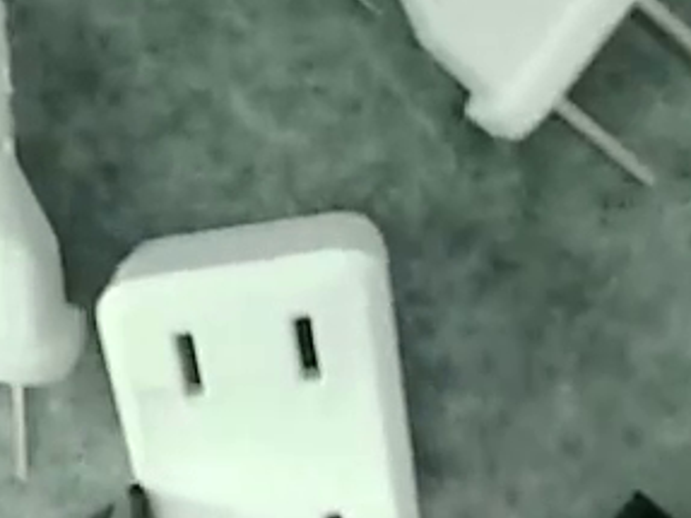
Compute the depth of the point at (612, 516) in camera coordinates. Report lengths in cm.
13.7 cm
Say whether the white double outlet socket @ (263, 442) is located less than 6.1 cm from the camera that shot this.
no
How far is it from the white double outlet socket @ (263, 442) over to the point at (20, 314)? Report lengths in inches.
1.1 in
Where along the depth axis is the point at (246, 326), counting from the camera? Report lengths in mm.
110 mm
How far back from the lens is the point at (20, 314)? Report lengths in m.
0.111 m
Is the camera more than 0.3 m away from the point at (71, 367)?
no
